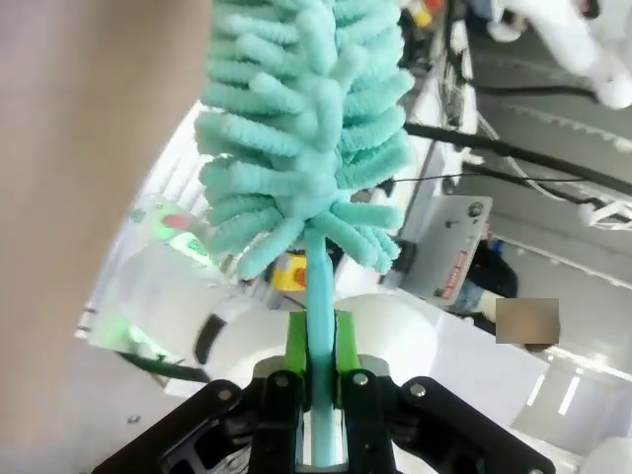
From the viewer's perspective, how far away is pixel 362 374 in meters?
0.107

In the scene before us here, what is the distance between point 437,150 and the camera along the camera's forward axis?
1011 millimetres

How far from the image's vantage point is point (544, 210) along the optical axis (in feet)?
7.624

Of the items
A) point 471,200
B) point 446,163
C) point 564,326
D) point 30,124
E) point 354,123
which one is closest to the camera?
point 354,123

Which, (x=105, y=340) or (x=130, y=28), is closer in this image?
(x=130, y=28)

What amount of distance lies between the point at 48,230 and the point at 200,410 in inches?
9.60

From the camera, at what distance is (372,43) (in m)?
0.115

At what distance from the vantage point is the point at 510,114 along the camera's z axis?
106.17 inches

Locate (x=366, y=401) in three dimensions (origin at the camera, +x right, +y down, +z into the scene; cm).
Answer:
(1.4, 4.6, 9.5)

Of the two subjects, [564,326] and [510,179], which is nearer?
[510,179]

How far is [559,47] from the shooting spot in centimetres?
61.2

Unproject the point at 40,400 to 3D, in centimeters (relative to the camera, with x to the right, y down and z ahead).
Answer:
(-27.5, 15.7, 25.6)

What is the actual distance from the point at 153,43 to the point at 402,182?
2.357 ft

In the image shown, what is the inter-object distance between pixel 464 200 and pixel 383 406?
104.3 centimetres

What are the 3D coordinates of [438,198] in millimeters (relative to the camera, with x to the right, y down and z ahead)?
(394, -141, 1106)

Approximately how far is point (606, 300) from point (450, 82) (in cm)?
208.1

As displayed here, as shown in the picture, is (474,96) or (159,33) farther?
(474,96)

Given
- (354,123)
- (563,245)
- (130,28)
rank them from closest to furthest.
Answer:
(354,123) < (130,28) < (563,245)

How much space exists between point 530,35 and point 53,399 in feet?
14.107

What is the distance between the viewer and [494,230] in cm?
247.0

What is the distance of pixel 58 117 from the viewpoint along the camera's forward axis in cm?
21.5

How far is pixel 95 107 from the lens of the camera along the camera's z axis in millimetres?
238

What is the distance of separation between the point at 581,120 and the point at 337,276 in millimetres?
2990
